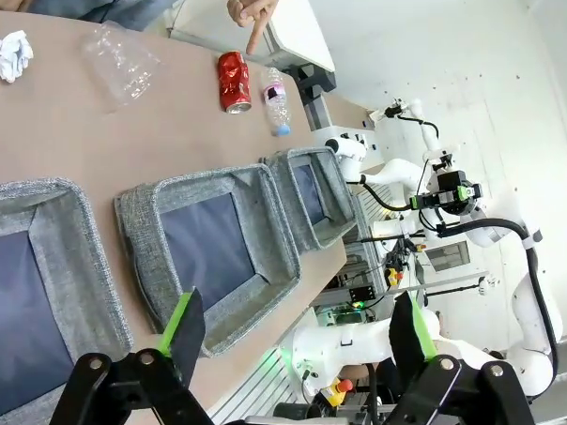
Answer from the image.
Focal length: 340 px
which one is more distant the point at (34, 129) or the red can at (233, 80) red can at (233, 80)
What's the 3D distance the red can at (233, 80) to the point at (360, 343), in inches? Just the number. 27.4
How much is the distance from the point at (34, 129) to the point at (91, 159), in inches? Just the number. 3.4
